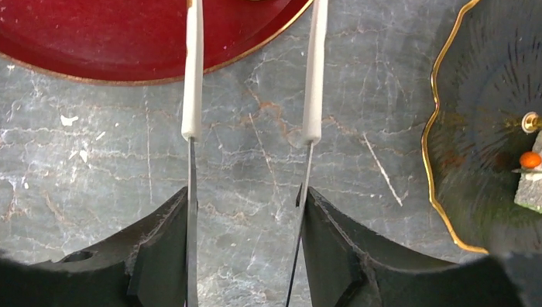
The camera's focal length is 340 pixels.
1. Camera-to-stand at pixel (467, 84) range?
25.3 cm
2. What's the camera's distance to the glossy red tray at pixel (80, 38)?
20.5 cm
3. Checking: how far is the veined grey stone-look table at pixel (42, 163) from my camera right now?
21.3 cm
